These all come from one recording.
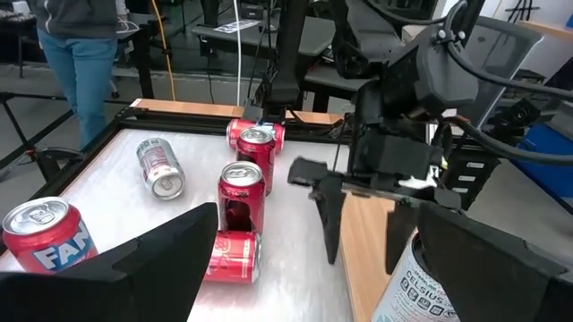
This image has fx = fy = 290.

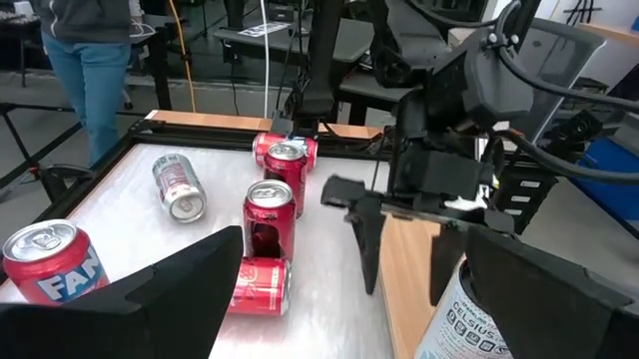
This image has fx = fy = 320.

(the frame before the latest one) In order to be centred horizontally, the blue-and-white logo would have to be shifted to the right.
